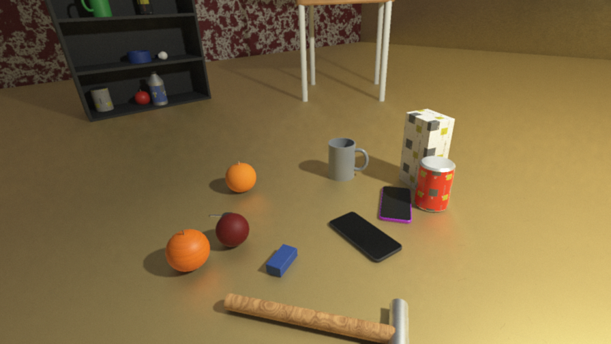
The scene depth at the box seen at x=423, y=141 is 0.747 m.
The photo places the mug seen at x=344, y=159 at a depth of 0.838 m.
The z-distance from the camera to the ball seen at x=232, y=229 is 0.610 m.
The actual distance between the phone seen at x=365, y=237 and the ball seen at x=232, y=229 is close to 0.265 m.
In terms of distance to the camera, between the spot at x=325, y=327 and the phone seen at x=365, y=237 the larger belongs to the phone seen at x=365, y=237.
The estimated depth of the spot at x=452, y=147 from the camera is 1.045 m.
